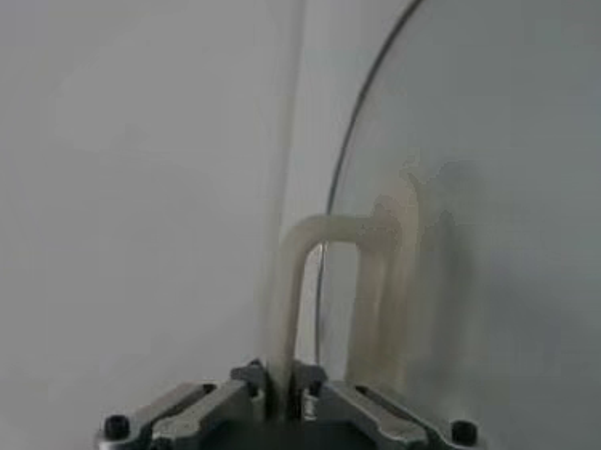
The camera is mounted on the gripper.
How long would a straight line from the cover @ (576, 216) to the surface at (34, 306) be in centimetres?
42 centimetres
Tell me the distance from the viewpoint to the surface at (311, 305). [centimetres]
37 centimetres
What is the range offset of the surface at (34, 306) behind the surface at (460, 21) in centimetres?
22 centimetres
Which one is closer to the lens, the surface at (210, 335) or the surface at (537, 64), in this image?
the surface at (537, 64)
Tell me the distance between the surface at (212, 257) and the surface at (210, 335). [centimetres]
8 centimetres
Please compare the surface at (471, 133) and the cover @ (576, 216) and say which is nearer to the camera.
the cover @ (576, 216)
Please compute the straight-line distance between the surface at (537, 64) and the surface at (460, 21). [centimetres]
5 centimetres
The surface at (212, 257) is how far from the camera in centimetres?
46 centimetres
